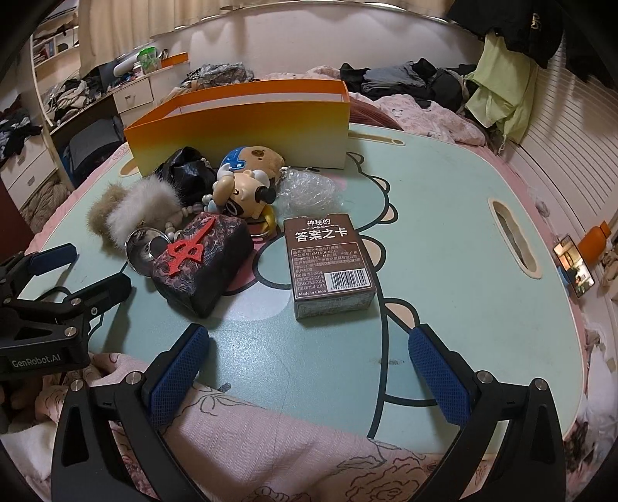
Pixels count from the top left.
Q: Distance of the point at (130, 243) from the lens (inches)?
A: around 4.7 inches
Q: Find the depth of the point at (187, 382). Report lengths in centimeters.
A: around 7.9 centimeters
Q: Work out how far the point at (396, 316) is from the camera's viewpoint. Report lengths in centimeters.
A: around 11.9 centimeters
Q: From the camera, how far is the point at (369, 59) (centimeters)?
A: around 94.0 centimeters
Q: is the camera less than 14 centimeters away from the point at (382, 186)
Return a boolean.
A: false
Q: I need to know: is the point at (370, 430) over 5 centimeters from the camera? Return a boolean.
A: true
